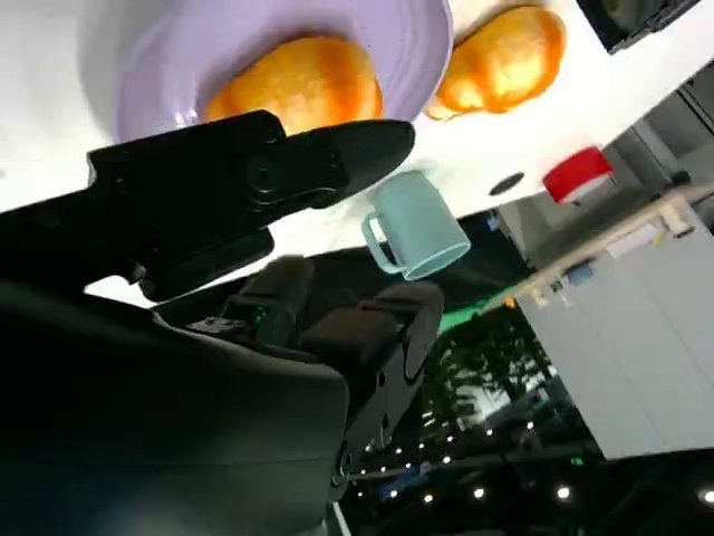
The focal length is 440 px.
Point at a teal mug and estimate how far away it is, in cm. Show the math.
Location: (415, 229)
Opposite edges: (371, 252), (446, 204)
Size in the image = sqrt((446 - 371)^2 + (252 - 204)^2) = 89 px
True size ≈ 9.4 cm
Depth = focal length * true size / size in the image = 440 * 9.4 / 89 = 46.5 cm
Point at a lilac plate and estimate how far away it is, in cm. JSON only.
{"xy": [180, 67], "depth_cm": 21.4}
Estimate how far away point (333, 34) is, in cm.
23.7
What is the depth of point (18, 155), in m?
0.222
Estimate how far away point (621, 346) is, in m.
2.270
